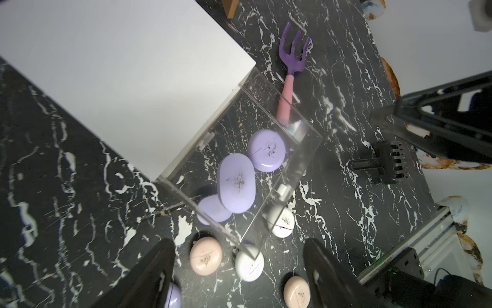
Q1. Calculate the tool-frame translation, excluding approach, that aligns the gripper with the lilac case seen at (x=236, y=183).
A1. left: 0.5 cm, down: 2.6 cm

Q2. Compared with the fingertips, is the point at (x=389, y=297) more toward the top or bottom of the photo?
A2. bottom

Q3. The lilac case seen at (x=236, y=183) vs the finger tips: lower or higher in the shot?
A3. higher

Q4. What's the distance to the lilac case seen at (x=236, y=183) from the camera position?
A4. 18.7 cm

